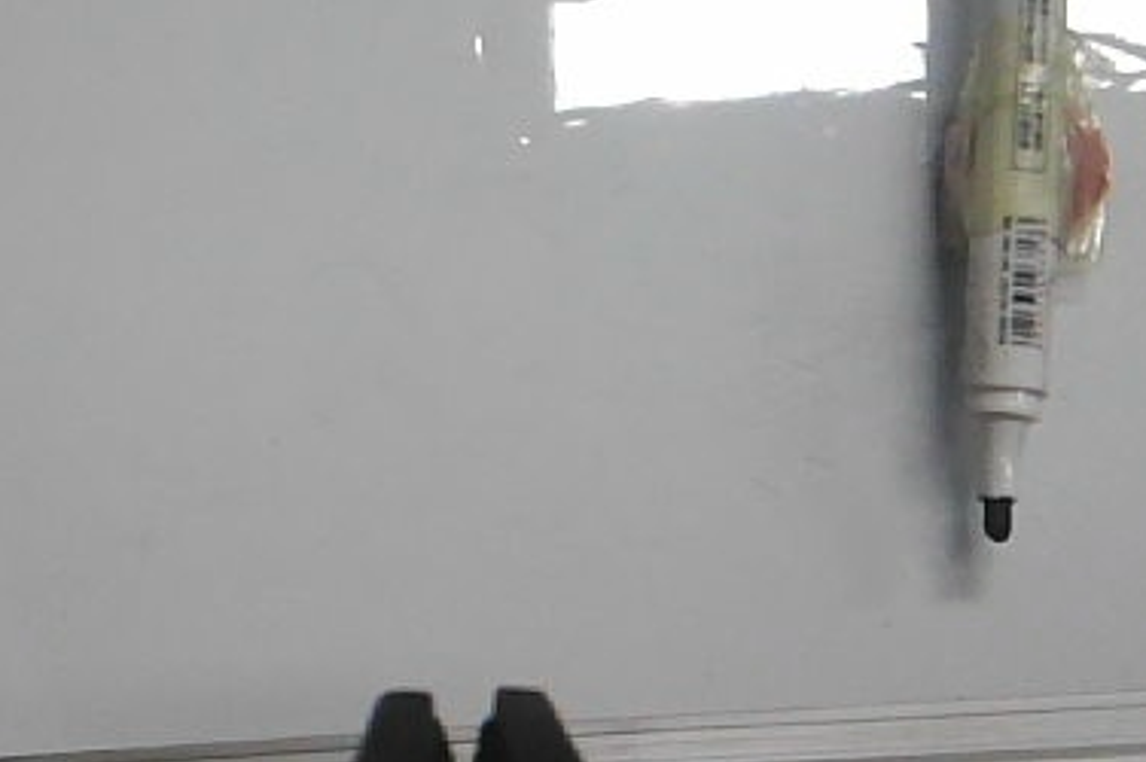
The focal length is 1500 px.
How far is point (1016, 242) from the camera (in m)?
0.268
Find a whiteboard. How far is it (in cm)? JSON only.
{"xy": [175, 220], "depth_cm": 30.0}
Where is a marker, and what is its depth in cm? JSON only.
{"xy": [1016, 187], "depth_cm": 27.0}
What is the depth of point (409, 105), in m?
0.305
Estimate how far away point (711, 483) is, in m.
0.283
